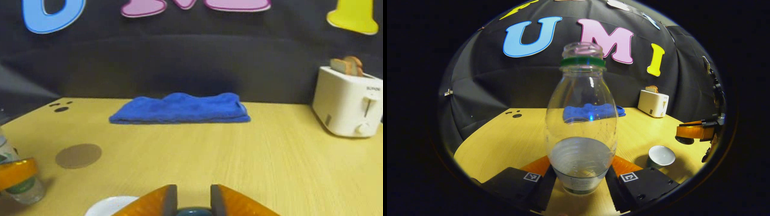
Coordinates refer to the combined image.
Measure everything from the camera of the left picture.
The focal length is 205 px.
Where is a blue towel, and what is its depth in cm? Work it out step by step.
Pixel: (180, 108)
Edges: (120, 108), (246, 108)
Apparent size = 246 - 120 = 126 px
Actual size ≈ 33.6 cm
Distance = focal length × actual size / apparent size = 205 × 33.6 / 126 = 54.7 cm
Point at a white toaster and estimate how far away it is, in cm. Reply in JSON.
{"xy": [351, 101], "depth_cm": 32.3}
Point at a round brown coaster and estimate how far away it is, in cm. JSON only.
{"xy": [78, 155], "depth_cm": 36.2}
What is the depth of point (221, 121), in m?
0.489
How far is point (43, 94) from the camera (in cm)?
68.3
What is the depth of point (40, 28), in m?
0.500
